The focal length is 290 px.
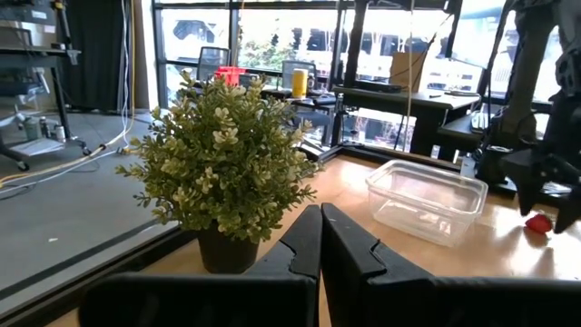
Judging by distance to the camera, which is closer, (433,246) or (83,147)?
(433,246)

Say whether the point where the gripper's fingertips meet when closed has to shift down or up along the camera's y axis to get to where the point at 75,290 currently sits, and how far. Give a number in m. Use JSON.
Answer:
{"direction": "down", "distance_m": 0.099}

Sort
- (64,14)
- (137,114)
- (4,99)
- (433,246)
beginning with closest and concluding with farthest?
(433,246) < (64,14) < (4,99) < (137,114)

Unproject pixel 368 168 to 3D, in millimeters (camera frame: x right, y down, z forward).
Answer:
(186, 4, 731)

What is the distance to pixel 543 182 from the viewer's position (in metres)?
0.472

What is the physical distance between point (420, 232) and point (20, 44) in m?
3.572

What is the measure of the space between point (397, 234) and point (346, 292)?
413mm

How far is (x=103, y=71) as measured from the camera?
12.459ft

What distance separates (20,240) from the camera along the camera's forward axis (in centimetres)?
178.7

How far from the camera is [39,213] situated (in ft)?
6.837

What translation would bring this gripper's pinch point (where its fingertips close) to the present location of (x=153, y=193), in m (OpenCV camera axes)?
(-0.134, 0.005, 0.150)

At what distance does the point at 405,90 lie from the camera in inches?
45.55

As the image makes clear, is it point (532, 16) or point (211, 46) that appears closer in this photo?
point (532, 16)

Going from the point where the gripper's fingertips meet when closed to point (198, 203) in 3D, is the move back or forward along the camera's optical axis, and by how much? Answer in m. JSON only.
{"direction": "forward", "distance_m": 0.136}

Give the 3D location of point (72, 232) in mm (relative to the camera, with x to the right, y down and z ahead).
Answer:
(-1457, 430, 1913)

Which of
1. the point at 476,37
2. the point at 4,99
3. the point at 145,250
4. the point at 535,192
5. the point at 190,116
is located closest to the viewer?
the point at 190,116

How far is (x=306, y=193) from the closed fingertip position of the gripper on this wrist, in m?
0.175

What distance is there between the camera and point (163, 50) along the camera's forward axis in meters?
4.279

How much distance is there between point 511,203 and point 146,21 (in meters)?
4.655

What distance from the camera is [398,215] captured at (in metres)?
0.457

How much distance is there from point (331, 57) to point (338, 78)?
0.243 meters

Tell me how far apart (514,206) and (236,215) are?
1.983ft

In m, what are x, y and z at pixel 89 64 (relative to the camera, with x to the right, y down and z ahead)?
(-2.656, -1.338, 3.783)

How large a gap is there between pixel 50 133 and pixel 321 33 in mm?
3251

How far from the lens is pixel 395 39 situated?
8.933ft

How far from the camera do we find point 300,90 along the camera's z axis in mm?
2411

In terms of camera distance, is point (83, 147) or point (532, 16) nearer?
point (532, 16)
